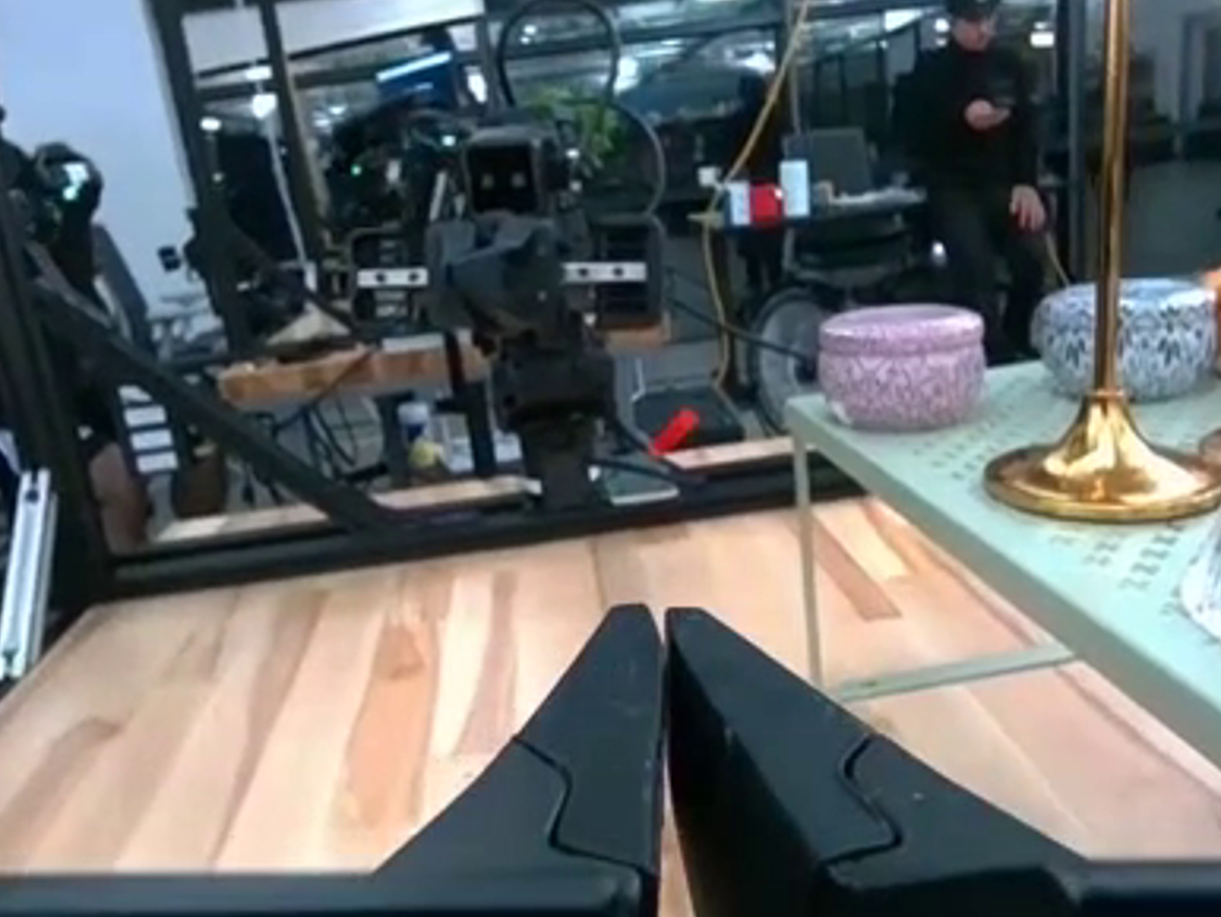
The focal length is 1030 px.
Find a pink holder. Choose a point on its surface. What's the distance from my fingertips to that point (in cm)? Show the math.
Where the fingertips would meet: at (679, 661), depth ≈ 10.9 cm
Pink holder: at (896, 352), depth ≈ 37.7 cm
Ahead = object depth - fingertip depth = 37.7 - 10.9 = 26.8 cm
Right of the fingertips ≈ 10.6 cm
Down from the fingertips ≈ -6.7 cm
Total distance = √(ahead² + right² + down²) = √(26.8² + 10.6² + (-6.7)²) = 29.6 cm
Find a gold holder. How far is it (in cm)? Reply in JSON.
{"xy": [1102, 475], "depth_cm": 28.9}
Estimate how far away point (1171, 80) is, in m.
3.876
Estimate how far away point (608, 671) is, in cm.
8.8
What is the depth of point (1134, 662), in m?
0.216
